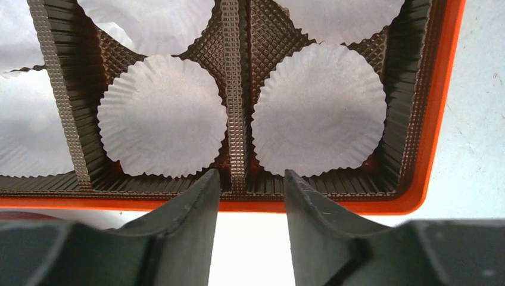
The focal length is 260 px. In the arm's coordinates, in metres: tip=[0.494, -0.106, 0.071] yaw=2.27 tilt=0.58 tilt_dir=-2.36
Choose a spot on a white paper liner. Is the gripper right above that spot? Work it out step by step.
White paper liner: at (320, 113)
Where the gripper would land: (254, 153)
Error right in the image ≈ 0.046 m
Error up in the image ≈ 0.028 m
Image right, in the arm's axes = (cos(yaw), sin(yaw)) = (cos(2.27), sin(2.27)) = (-0.644, 0.765)
Image up, in the arm's axes = (-sin(yaw), cos(yaw)) = (-0.765, -0.644)
Move = error right × image right + error up × image up = 0.046 × (-0.644, 0.765) + 0.028 × (-0.765, -0.644) = (-0.051, 0.017) m
New position = tip + move = (0.494, -0.106) + (-0.051, 0.017) = (0.443, -0.089) m
Length of the move = √((-0.051)² + 0.017²) = 0.054 m
Lined up (within 0.02 m)? 0.054 ≥ 0.02, so no
